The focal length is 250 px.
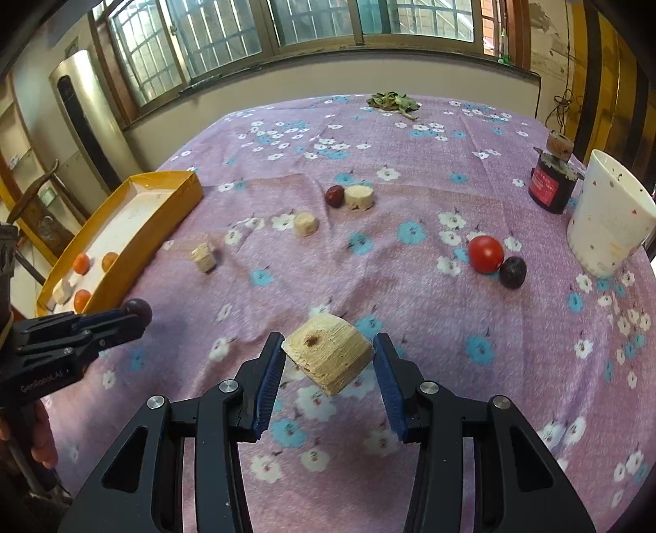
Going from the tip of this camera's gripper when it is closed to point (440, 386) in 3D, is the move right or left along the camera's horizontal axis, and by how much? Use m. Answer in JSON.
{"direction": "right", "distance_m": 0.037}

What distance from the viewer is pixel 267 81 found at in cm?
100.1

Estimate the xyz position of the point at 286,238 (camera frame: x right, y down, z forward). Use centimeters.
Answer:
(-3.6, -3.3, 23.1)

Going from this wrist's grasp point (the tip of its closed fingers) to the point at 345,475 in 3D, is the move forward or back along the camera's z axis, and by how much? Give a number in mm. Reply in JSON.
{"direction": "back", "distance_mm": 19}

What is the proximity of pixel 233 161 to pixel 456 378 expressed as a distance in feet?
1.37

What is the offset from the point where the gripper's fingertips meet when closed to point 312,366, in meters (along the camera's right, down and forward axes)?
(-0.007, 0.000, -0.035)

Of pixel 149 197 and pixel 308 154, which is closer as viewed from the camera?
pixel 308 154

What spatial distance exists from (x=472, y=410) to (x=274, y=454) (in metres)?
0.12

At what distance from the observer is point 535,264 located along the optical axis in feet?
0.55

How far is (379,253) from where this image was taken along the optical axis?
0.20 m

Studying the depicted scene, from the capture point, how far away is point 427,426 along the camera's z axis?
60 mm

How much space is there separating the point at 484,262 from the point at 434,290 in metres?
0.05

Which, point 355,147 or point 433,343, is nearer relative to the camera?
point 433,343

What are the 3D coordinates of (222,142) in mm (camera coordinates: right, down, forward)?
(-214, -270, 439)

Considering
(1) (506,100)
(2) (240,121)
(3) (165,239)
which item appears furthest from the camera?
(1) (506,100)

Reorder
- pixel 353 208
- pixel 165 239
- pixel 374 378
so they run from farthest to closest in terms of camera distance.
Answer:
1. pixel 165 239
2. pixel 353 208
3. pixel 374 378

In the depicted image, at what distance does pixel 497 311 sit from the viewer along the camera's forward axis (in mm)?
152

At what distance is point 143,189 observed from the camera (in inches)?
14.54

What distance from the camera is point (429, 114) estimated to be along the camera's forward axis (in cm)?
38.7

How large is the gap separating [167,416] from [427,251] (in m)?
0.20

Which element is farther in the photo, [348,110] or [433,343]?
[348,110]

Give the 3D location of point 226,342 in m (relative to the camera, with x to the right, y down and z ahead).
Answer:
(-0.069, 0.047, 0.160)

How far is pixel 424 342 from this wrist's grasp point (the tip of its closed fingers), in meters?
0.07

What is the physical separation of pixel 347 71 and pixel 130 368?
51.06 inches

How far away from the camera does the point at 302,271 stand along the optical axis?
0.664 feet

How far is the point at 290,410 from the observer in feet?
0.46

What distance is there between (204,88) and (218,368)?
5.212 feet
